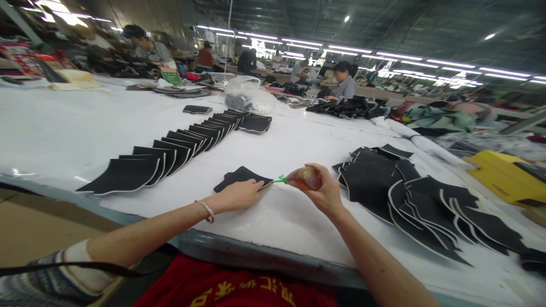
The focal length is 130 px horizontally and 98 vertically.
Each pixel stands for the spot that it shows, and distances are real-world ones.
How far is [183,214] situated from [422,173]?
87.3 centimetres

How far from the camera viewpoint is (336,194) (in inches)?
10.36

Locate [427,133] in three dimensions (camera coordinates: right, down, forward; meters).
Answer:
(1.319, -0.245, 1.118)

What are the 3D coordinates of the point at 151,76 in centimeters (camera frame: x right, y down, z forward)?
(-116.1, -102.3, 129.4)

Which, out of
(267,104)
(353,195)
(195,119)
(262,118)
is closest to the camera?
(353,195)

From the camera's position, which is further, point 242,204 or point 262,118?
point 262,118

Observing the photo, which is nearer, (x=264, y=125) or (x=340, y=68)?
(x=264, y=125)

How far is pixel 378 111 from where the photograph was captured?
3.904 feet

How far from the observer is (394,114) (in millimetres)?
1291

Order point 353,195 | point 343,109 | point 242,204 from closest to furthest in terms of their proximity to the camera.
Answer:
point 242,204 < point 353,195 < point 343,109

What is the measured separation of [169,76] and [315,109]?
131.5 centimetres

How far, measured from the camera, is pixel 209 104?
0.897m

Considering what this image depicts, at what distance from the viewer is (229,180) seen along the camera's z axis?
360mm

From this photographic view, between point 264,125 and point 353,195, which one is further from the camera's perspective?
point 264,125

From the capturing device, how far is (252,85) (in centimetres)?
76.2

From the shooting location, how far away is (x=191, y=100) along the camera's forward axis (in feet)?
2.962

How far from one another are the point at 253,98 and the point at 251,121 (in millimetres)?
264

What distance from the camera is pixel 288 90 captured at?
1.664 metres

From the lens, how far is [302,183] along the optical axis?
265mm

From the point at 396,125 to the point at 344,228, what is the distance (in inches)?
48.34

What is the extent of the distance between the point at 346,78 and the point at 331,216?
2.103 m

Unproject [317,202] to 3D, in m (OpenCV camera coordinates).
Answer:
(0.091, 0.120, 0.259)

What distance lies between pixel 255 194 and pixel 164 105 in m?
0.916
